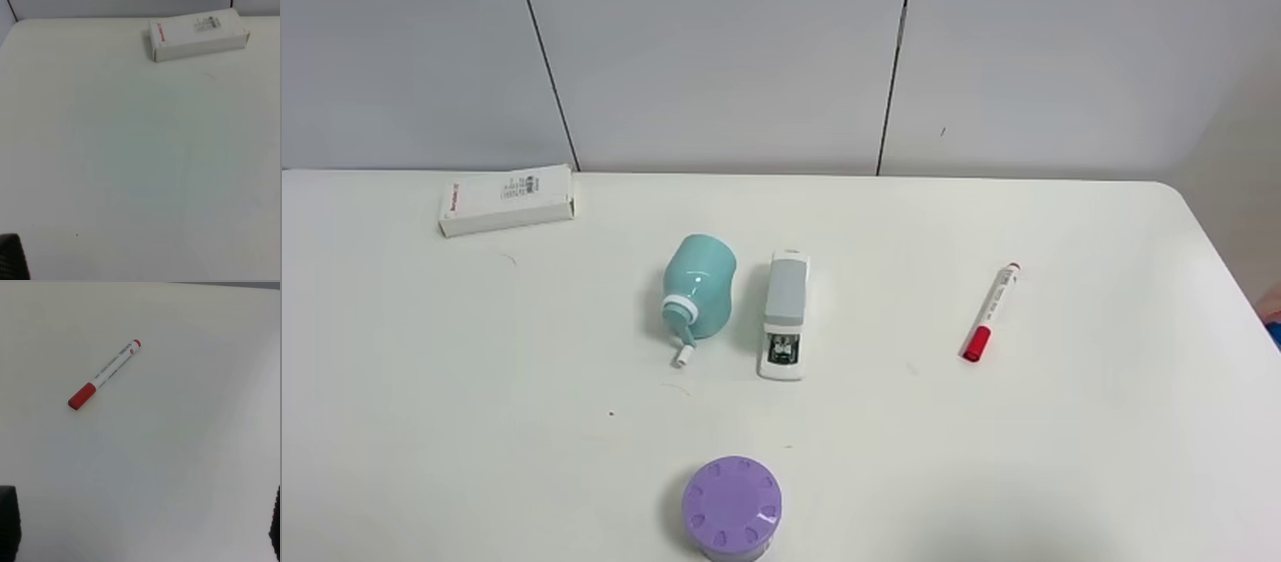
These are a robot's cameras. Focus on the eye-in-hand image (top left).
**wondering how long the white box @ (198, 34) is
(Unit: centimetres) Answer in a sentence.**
In real life, the white box @ (198, 34) is about 15.7 centimeters long.

